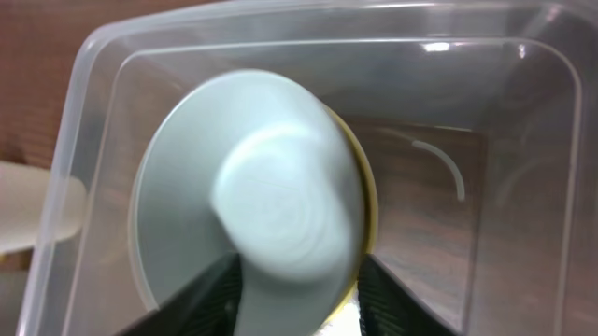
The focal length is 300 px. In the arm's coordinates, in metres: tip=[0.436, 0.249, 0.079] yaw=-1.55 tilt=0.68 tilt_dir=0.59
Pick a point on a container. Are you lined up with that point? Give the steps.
Container: at (518, 233)
Spot straight below the gripper: (357, 246)
Gap right in the picture ≈ 0.078 m
Gap up in the picture ≈ 0.010 m
Picture right, in the arm's axes = (cos(yaw), sin(yaw)) = (cos(-1.55), sin(-1.55)) = (0.021, -1.000)
Picture up, in the arm's axes = (-sin(yaw), cos(yaw)) = (1.000, 0.021)
Move = gap right × picture right + gap up × picture up = 0.078 × (0.021, -1.000) + 0.010 × (1.000, 0.021) = (0.012, -0.078) m
Target = tip + move = (0.436, 0.249) + (0.012, -0.078) = (0.448, 0.171) m
Distance to move = √(0.012² + (-0.078)²) = 0.079 m
Lined up (within 0.02 m)? 0.079 ≥ 0.02, so no
